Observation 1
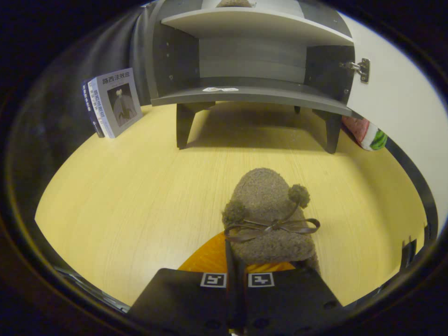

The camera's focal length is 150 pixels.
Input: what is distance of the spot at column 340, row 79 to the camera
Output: 19.6 centimeters
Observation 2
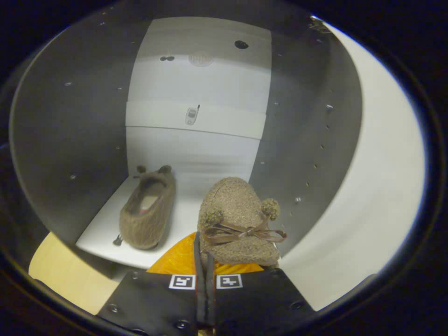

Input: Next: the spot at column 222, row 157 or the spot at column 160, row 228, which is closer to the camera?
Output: the spot at column 160, row 228
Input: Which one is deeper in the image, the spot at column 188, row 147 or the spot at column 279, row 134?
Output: the spot at column 188, row 147
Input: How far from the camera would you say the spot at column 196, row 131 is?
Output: 35.5 centimeters
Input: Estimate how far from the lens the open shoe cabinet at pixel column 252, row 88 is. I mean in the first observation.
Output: 24.1 centimeters
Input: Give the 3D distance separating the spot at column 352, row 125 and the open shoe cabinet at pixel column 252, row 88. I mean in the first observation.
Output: 33.8 centimeters
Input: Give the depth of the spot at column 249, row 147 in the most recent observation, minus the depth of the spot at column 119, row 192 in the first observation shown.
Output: 15.7 centimeters
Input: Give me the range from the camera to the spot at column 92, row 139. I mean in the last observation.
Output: 18.3 centimeters
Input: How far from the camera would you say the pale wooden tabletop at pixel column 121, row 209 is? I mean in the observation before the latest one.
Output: 20.6 centimeters
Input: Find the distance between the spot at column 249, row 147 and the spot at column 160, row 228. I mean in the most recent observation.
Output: 30.4 centimeters
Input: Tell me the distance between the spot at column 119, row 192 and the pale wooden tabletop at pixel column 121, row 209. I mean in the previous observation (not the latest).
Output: 4.6 centimeters
